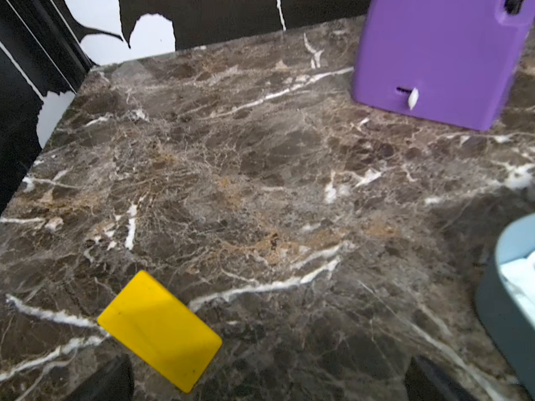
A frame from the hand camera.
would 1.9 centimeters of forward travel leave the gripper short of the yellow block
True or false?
true

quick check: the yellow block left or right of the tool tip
left

